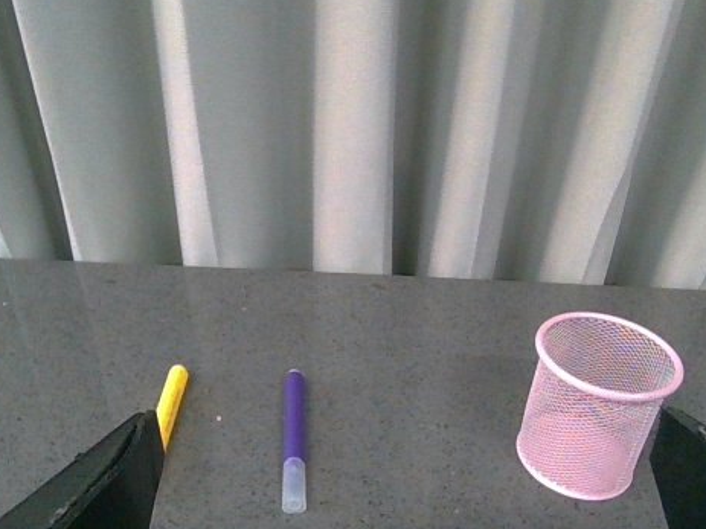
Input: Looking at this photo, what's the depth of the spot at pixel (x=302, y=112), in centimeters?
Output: 62.3 cm
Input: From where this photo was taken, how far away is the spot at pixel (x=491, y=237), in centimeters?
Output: 66.0 cm
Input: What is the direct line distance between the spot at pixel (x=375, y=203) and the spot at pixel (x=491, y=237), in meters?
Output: 0.133 m
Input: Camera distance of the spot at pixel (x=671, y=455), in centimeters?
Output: 9.4 cm
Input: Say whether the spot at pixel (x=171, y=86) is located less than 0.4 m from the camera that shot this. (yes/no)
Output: no
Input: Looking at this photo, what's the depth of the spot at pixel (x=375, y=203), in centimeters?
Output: 63.0 cm
